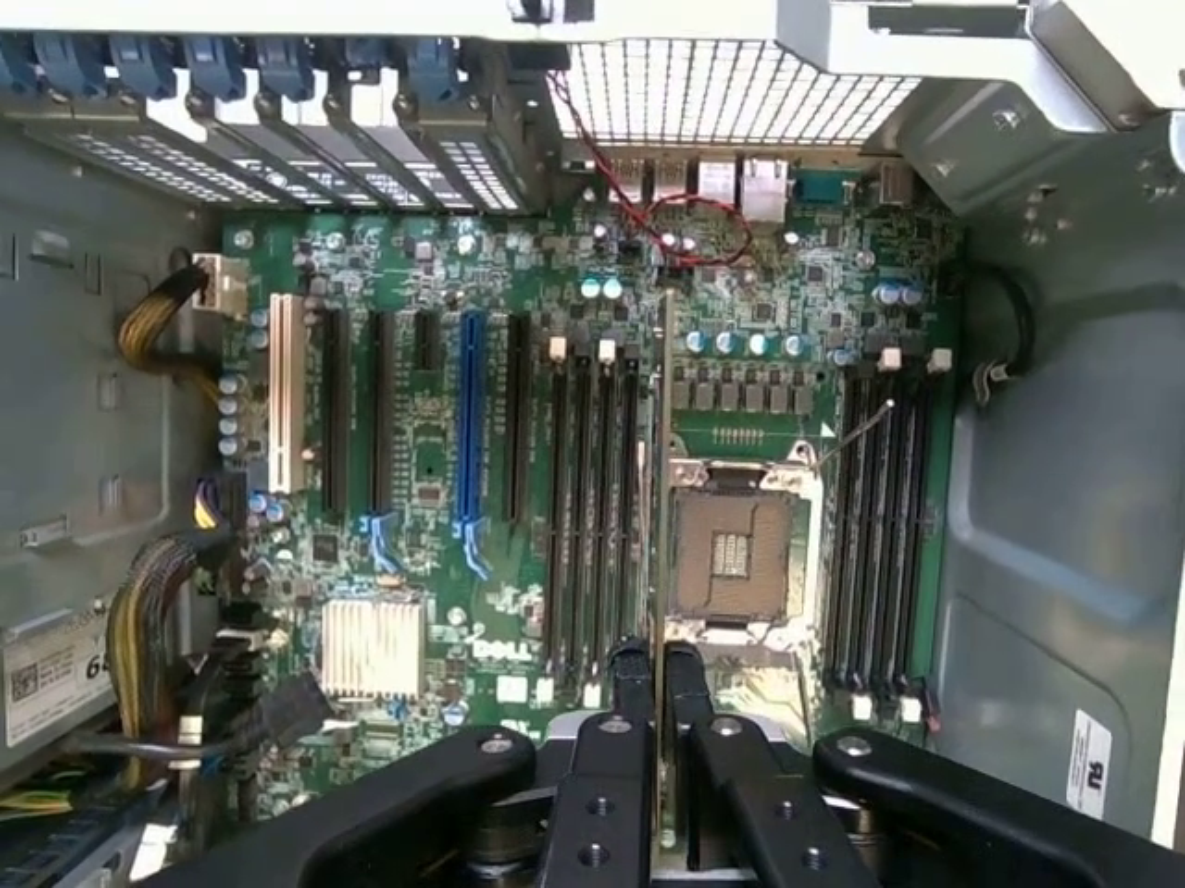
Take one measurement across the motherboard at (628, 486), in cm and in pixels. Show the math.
True size: about 30.8 cm
Edge pixels: (246, 515), (946, 462)
Size in the image = sqrt((946 - 246)^2 + (515 - 462)^2) = 702 px
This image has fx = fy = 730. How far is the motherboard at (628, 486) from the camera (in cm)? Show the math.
Distance = focal length * true size / size in the image = 730 * 30.8 / 702 = 32.0 cm
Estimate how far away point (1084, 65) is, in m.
0.166
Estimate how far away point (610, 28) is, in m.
0.162
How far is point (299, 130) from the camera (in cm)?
22.0
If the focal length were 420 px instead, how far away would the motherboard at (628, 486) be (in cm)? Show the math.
Distance = focal length * true size / size in the image = 420 * 30.8 / 702 = 18.4 cm
